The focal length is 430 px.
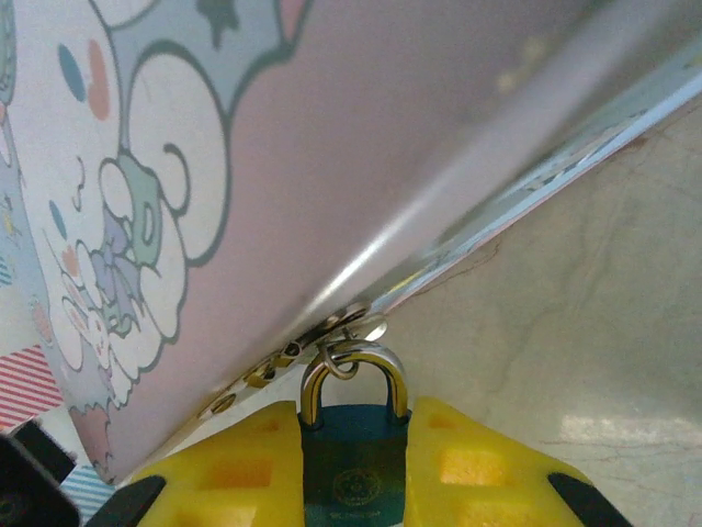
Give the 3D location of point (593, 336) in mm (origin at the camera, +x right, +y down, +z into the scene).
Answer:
(55, 16, 94)

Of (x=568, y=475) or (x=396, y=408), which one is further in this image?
(x=396, y=408)

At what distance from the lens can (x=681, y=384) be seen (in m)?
0.085

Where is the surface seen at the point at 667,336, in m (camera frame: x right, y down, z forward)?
(0.064, 0.014, 0.085)

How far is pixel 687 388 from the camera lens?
85mm

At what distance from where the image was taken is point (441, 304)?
12.0 cm

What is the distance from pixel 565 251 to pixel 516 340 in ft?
0.086

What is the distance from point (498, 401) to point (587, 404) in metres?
0.023

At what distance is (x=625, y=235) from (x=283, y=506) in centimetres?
8.0

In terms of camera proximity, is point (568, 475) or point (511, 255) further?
point (511, 255)

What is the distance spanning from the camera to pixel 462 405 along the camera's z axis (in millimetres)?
124

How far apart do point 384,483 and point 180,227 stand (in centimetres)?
6.0

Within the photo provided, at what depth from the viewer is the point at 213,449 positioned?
0.072 m

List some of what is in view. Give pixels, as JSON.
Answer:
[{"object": "small ring", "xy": [330, 363]}]

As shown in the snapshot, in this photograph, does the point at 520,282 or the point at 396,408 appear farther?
the point at 520,282

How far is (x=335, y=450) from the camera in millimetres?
80

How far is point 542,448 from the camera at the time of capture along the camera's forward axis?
11.0 cm

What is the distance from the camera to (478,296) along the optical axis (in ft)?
0.365
